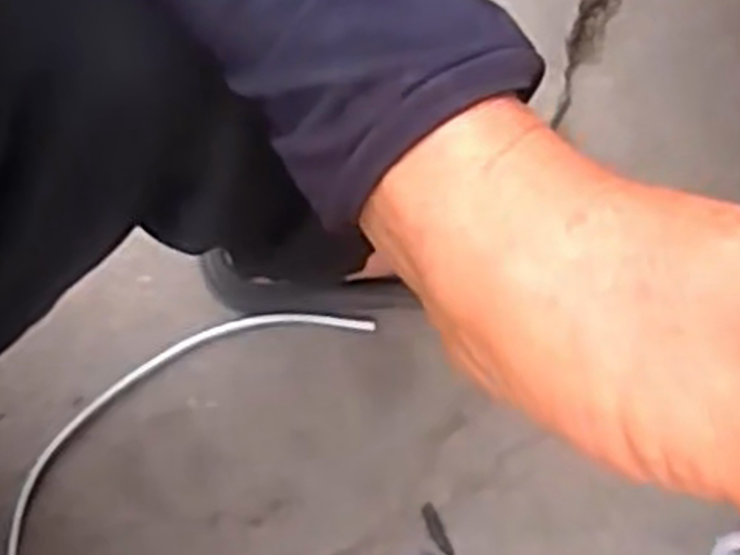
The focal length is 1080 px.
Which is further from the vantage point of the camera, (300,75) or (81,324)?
(81,324)

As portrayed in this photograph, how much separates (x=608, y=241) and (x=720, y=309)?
0.025 metres

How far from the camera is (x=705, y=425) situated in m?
0.192

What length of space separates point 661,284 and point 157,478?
625 mm

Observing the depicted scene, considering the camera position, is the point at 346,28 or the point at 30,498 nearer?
the point at 346,28

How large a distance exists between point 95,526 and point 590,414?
0.629 m

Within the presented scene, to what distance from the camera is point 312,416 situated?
2.591ft

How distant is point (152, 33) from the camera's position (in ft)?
1.030

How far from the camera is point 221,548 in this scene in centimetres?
76.8

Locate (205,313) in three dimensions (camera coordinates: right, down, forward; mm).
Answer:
(-120, 26, 802)

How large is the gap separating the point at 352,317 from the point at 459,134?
0.572 m

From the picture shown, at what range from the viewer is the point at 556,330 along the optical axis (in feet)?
0.676

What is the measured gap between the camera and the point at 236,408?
2.589ft

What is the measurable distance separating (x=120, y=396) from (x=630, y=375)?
63.3 centimetres

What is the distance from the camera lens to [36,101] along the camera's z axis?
1.131ft

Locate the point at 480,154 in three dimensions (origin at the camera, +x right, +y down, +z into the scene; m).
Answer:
(0.023, -0.026, 0.225)

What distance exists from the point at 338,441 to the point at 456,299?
1.892 ft

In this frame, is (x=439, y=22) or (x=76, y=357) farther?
(x=76, y=357)

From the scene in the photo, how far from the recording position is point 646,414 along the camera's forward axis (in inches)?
7.72

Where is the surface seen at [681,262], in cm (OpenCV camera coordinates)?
(5.9, -0.3, 20.3)

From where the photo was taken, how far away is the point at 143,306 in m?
0.805
